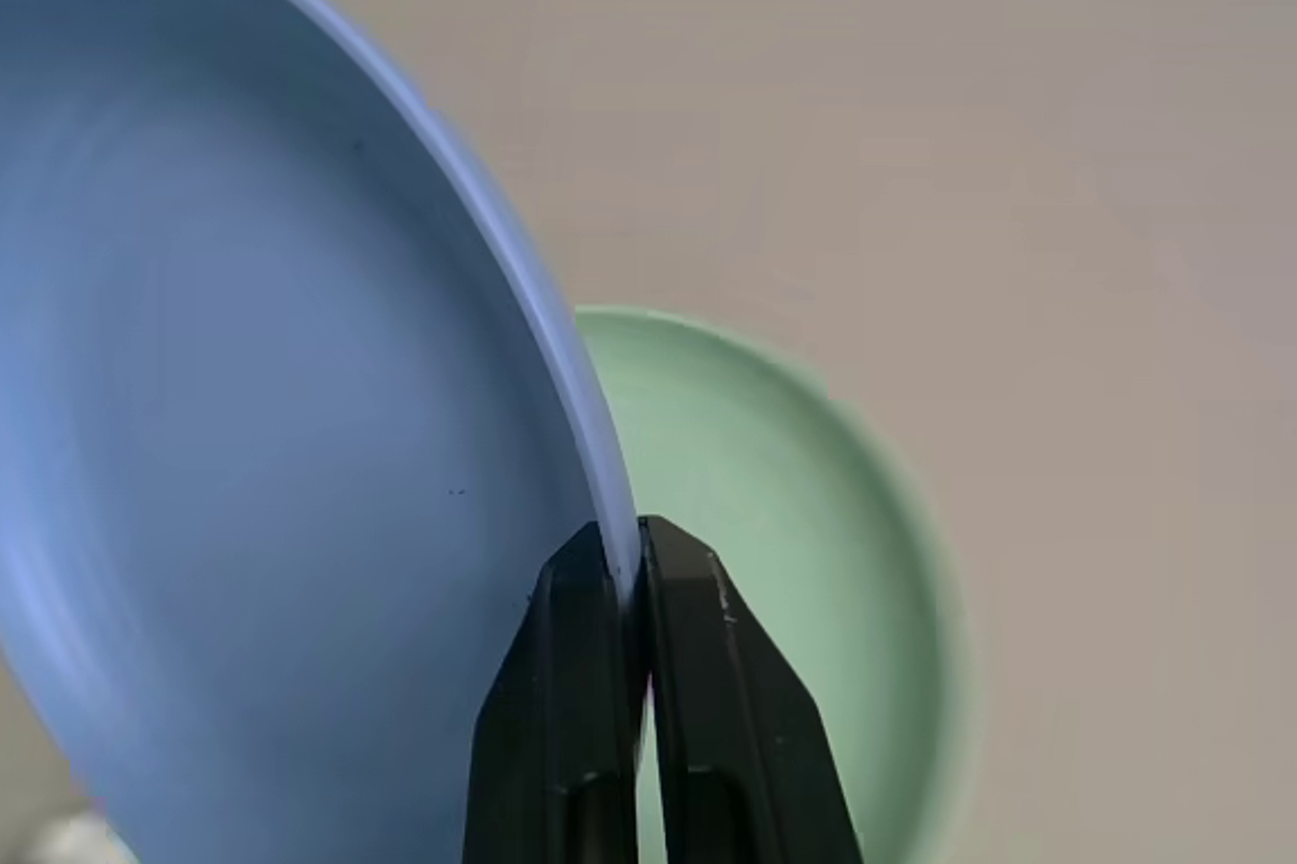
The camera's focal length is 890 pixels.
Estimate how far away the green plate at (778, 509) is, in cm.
23.5
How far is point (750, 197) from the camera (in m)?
0.286
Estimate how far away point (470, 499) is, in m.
0.146
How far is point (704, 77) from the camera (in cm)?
30.8
